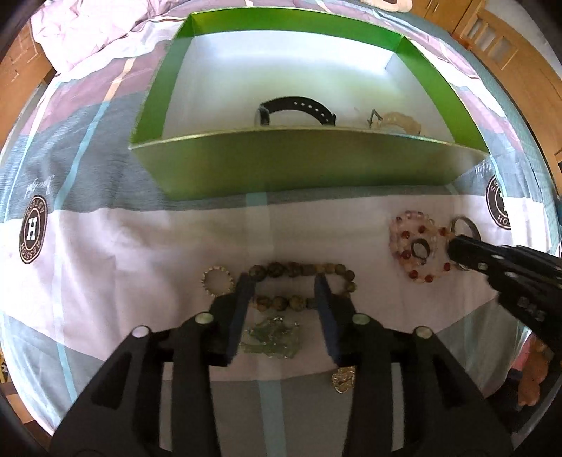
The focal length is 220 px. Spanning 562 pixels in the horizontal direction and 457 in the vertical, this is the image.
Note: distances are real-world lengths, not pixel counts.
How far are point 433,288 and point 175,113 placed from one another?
0.883 feet

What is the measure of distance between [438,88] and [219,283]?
11.57 inches

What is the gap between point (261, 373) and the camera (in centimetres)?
12.2

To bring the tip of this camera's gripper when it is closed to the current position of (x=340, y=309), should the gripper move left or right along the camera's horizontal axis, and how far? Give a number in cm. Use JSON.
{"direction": "right", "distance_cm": 2.7}

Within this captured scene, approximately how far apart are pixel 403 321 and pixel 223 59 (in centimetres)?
33.4

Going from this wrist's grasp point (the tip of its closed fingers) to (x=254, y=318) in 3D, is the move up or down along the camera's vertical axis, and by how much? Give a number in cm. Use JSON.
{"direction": "down", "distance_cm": 2.8}

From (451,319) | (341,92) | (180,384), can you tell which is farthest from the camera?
(341,92)

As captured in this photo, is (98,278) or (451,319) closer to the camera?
(98,278)

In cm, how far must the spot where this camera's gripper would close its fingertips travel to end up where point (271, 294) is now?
1.6

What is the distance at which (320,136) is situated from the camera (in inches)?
3.97

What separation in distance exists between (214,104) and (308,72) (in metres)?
0.12

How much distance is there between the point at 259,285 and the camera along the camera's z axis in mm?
140

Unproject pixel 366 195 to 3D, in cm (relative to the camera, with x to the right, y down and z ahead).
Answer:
(7.0, -2.3, 16.7)

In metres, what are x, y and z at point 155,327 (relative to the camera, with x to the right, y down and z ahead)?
(-0.088, 0.073, 0.121)

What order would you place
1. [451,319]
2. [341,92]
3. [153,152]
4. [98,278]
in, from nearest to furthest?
[153,152]
[98,278]
[451,319]
[341,92]

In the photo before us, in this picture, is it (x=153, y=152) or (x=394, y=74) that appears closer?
(x=153, y=152)

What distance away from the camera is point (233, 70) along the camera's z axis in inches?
7.80

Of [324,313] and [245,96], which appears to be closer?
[324,313]

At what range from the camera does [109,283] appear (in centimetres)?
12.4

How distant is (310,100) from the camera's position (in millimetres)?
166

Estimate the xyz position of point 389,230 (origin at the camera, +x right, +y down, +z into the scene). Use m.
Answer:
(0.089, 0.006, 0.161)

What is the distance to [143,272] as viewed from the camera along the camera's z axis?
13.1 cm

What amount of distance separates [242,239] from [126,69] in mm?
315

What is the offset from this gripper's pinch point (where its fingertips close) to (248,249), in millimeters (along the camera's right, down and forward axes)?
(-22, -17, 16)

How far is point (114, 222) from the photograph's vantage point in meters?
0.14

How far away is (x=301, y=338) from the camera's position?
133 millimetres

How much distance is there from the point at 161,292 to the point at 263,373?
9.1 cm
